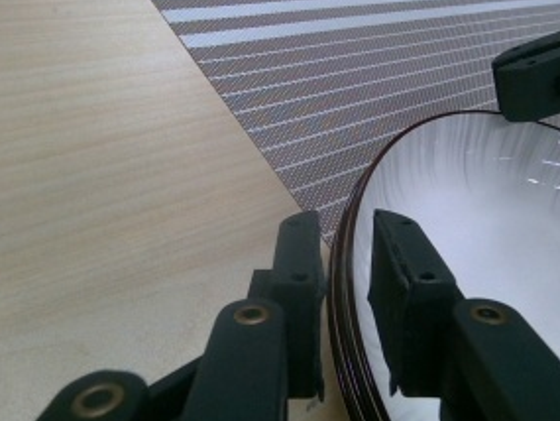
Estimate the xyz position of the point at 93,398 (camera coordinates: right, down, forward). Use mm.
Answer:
(-25, 25, 58)

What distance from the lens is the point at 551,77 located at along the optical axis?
5.99 inches

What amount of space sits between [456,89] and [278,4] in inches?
5.05

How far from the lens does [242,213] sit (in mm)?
177

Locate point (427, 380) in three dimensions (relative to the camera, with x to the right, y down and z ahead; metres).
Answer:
(0.027, 0.031, 0.075)

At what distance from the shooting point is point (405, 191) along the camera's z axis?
0.166 metres

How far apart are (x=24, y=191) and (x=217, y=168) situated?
2.84 inches

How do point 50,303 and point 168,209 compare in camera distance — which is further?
point 168,209

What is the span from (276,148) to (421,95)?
0.113 m

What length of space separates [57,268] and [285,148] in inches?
4.27

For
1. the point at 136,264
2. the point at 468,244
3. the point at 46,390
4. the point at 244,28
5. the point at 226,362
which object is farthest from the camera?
the point at 244,28

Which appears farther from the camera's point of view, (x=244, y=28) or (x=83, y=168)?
(x=244, y=28)

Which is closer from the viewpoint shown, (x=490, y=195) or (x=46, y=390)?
(x=46, y=390)

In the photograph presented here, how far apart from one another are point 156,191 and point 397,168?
0.095 metres

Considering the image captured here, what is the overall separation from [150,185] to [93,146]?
1.15 inches

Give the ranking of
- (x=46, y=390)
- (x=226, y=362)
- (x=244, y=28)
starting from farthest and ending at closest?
1. (x=244, y=28)
2. (x=46, y=390)
3. (x=226, y=362)

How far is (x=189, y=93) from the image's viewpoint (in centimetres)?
21.0

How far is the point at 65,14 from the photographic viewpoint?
22.1cm

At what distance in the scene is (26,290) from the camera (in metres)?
0.141

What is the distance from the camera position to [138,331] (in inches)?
5.56

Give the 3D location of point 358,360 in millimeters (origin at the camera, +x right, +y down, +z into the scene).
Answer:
(16, 30, 85)

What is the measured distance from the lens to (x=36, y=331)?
134 millimetres

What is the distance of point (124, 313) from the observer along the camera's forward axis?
0.470 feet
